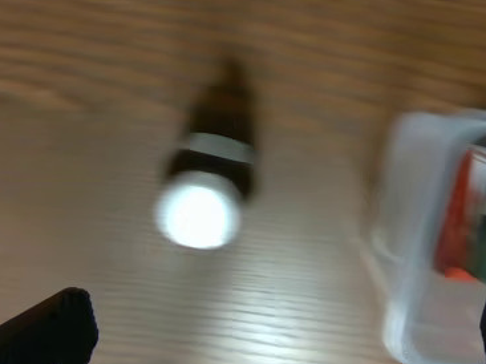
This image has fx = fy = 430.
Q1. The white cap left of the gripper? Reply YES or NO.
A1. YES

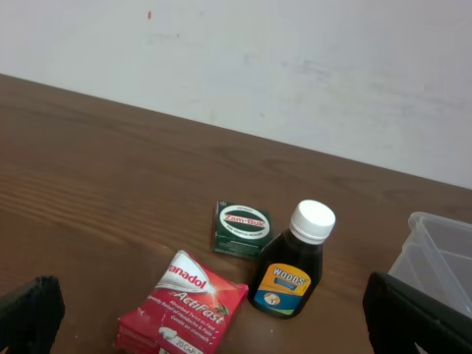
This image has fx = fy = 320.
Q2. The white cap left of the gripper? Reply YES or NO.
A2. NO

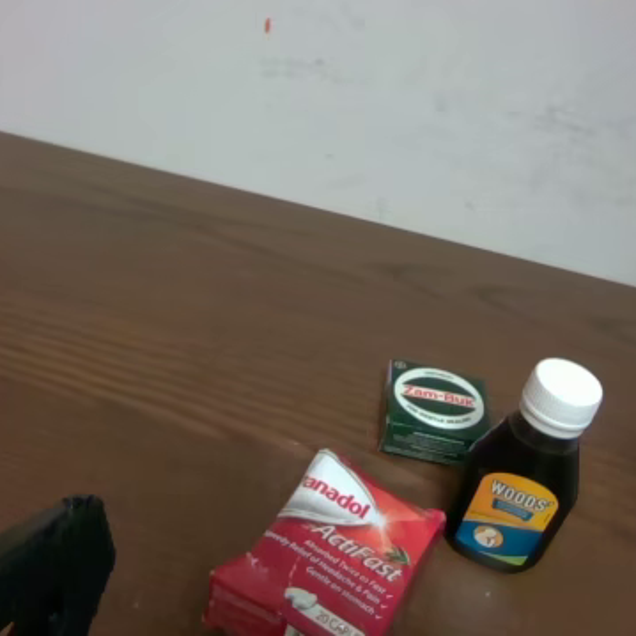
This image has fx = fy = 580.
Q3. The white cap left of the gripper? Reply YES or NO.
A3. NO

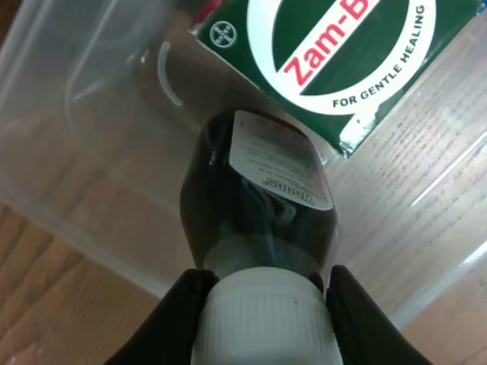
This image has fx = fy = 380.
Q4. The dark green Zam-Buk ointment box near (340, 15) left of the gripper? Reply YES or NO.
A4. NO

